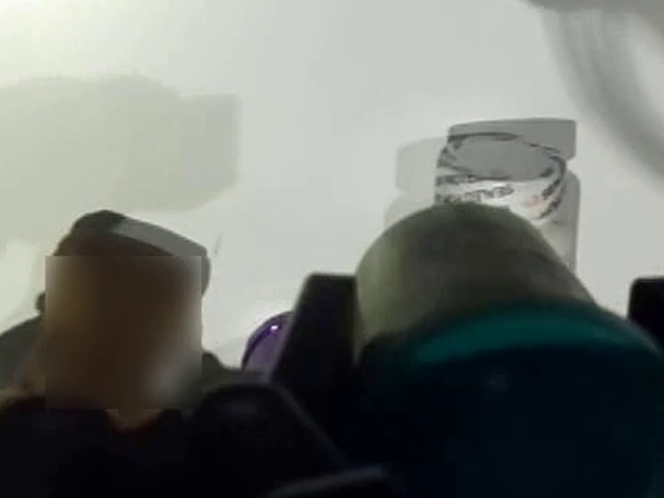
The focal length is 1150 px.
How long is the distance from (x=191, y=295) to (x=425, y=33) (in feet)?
0.388

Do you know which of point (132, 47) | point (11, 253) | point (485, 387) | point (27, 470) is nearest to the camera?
point (27, 470)

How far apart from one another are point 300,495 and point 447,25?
28.1 cm

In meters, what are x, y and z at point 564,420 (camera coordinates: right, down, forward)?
(0.029, 0.021, 0.145)

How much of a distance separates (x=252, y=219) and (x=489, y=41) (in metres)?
0.099

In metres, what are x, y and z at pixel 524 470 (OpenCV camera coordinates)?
(0.024, 0.027, 0.145)

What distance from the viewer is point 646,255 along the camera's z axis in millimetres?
405

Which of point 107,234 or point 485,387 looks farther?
point 107,234

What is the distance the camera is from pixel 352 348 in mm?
161

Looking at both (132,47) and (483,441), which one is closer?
(483,441)

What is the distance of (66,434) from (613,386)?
0.068 metres

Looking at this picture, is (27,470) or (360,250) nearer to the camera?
(27,470)

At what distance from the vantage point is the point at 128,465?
0.397 feet

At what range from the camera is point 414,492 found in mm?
147

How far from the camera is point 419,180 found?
0.388 metres

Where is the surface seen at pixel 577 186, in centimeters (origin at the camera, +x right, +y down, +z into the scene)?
(8.3, -2.2, 39.2)

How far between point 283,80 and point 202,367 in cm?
11.0

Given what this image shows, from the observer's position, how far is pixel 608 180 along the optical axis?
1.283 feet

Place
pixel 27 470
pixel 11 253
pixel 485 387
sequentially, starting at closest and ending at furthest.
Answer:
1. pixel 27 470
2. pixel 485 387
3. pixel 11 253

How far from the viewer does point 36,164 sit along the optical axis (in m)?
0.379

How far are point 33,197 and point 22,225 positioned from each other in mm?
12

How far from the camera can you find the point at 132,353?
36.4cm

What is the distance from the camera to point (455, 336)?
145mm
